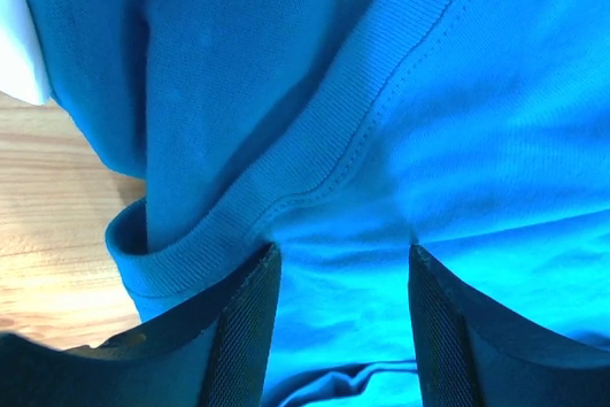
measured fingertip distance to the teal-blue t-shirt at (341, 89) (cm) = 6
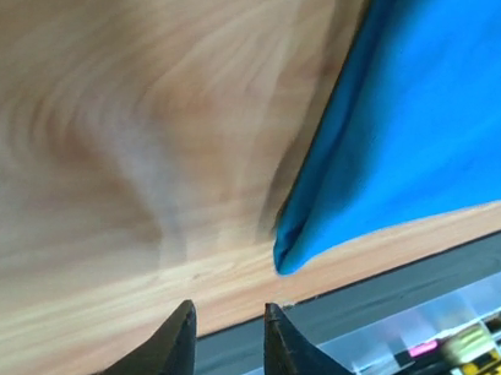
measured fingertip distance to the blue cloth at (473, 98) (cm) = 9
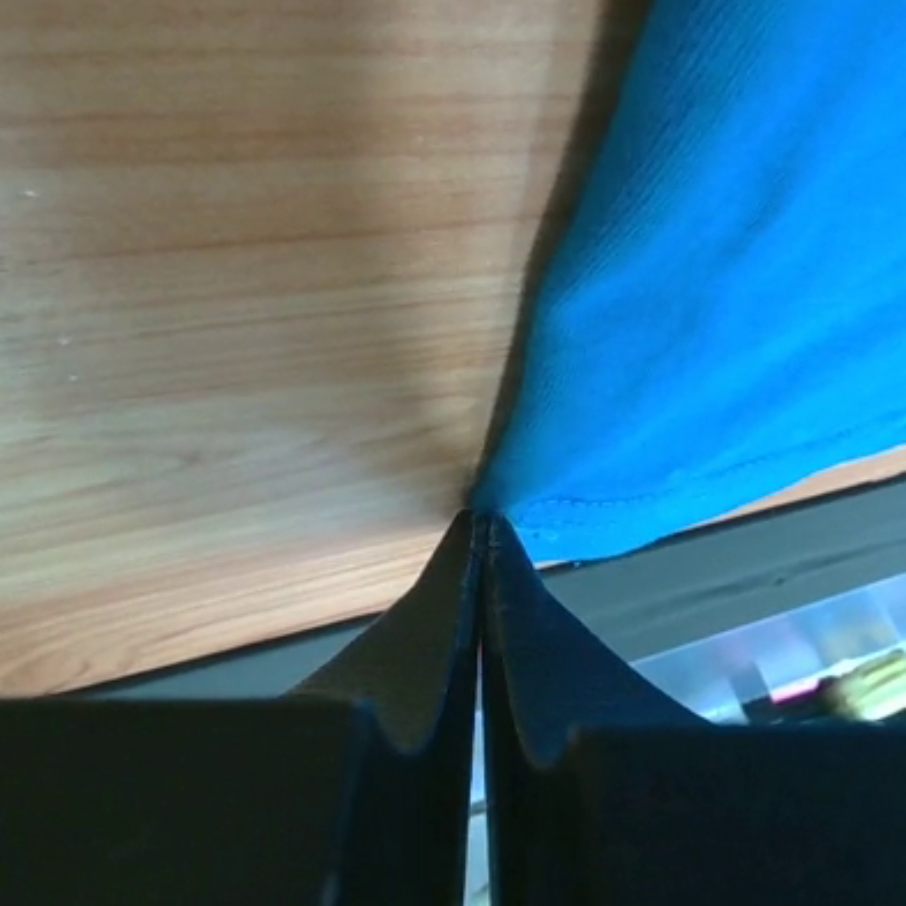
measured fingertip distance to the blue cloth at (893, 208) (cm) = 8
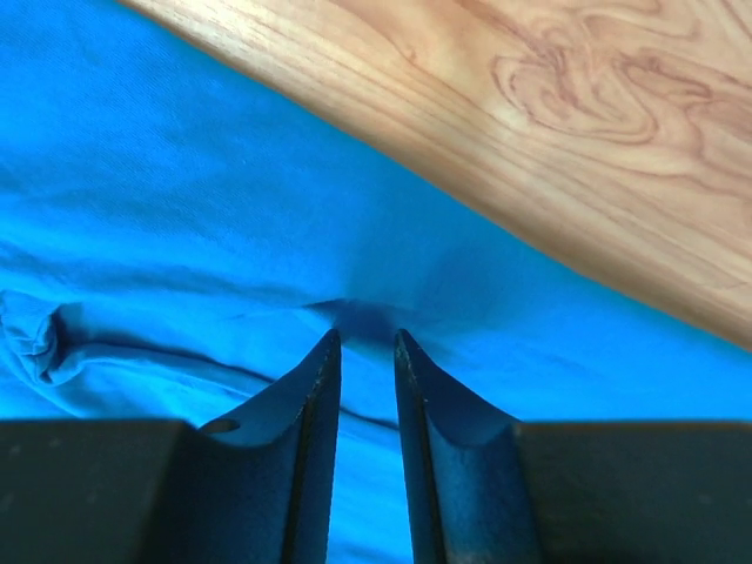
measured fingertip distance to the blue cloth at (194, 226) (cm) = 6
